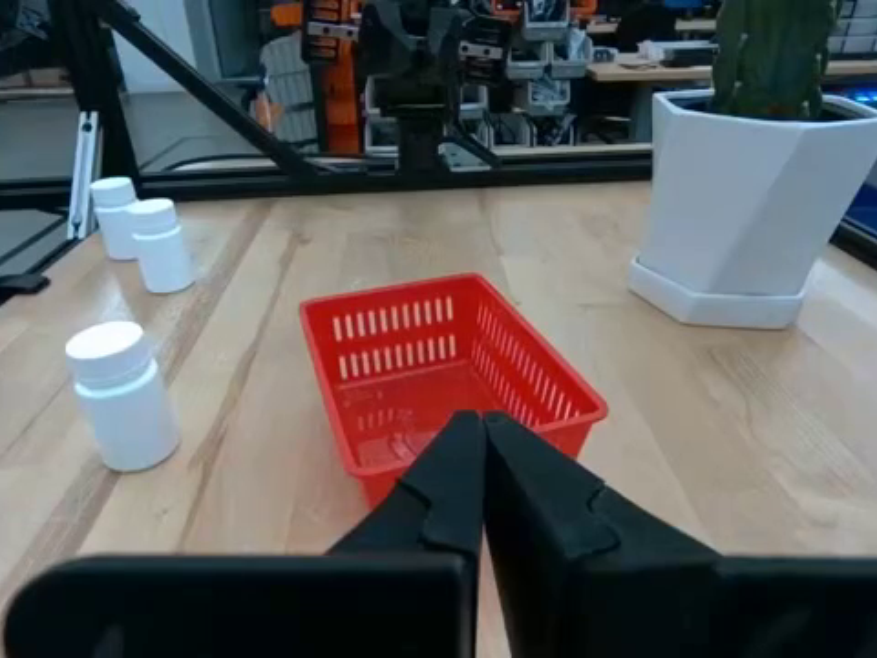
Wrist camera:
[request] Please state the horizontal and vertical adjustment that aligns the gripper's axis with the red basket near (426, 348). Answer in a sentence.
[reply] Move 0.007 m left and 0.084 m down.
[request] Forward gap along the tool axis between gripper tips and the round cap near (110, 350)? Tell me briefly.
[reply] Approximately 0.162 m.
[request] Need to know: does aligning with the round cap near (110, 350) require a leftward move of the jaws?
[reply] yes
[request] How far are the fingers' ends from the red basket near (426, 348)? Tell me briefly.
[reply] Something like 0.264 m.
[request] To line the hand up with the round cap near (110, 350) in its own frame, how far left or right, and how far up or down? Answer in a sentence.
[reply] The gripper should go 0.156 m left and 0.049 m down.
